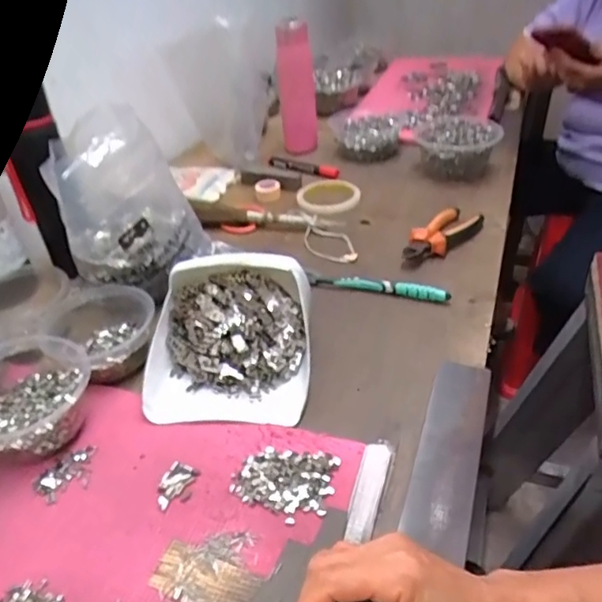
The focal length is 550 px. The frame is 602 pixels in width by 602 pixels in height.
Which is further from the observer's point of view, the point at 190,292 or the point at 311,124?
the point at 311,124

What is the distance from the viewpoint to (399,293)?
64.1 centimetres

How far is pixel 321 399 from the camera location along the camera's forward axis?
0.52 metres

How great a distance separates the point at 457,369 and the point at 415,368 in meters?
0.04

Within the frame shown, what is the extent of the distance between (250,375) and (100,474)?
155 mm

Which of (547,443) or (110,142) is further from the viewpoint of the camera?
(547,443)

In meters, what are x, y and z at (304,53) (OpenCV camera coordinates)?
(0.006, -0.413, 0.922)

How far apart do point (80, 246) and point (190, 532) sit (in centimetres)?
34.4

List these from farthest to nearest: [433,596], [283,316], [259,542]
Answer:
[283,316], [259,542], [433,596]

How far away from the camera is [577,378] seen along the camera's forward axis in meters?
0.83

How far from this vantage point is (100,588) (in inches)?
15.00

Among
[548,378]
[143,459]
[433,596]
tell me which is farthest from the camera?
[548,378]

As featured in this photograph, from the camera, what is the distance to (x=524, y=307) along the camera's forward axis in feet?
4.35

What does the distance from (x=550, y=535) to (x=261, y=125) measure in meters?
0.78

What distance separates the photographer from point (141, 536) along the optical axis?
0.41m

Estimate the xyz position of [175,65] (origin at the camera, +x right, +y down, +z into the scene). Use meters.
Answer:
(-0.206, -0.386, 0.908)

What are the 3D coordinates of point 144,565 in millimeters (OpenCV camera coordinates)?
(-111, 188, 393)

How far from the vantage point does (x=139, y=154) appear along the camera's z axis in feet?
2.03

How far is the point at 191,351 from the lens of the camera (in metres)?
0.54

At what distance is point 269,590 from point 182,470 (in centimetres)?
12.4

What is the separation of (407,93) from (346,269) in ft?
2.27

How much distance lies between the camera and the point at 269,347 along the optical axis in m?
0.55

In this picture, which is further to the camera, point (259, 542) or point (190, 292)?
point (190, 292)
